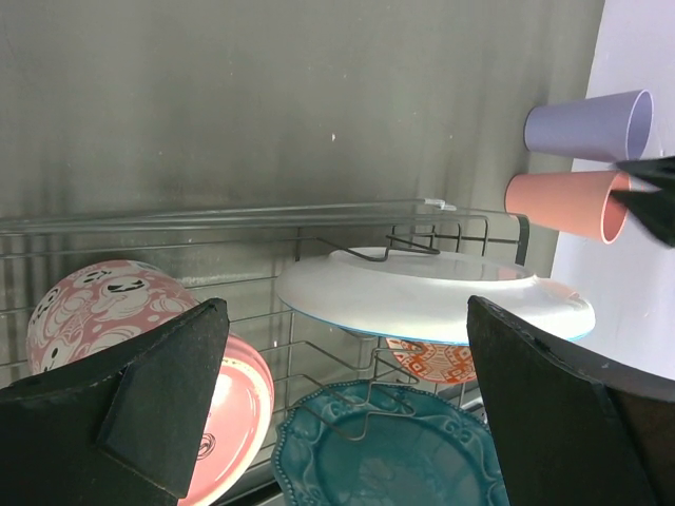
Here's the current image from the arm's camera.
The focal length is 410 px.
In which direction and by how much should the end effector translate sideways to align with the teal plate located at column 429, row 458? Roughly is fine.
Right 7 cm
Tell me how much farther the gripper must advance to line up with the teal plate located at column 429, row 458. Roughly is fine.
1 cm
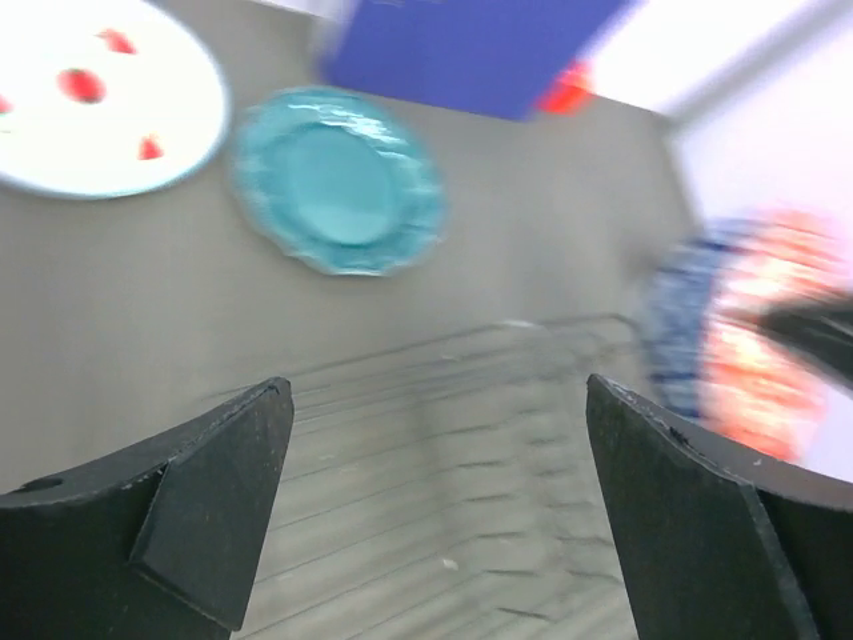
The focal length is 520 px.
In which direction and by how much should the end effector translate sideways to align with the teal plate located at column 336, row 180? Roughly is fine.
Left 10 cm
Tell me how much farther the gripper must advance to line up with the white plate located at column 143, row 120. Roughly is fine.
32 cm
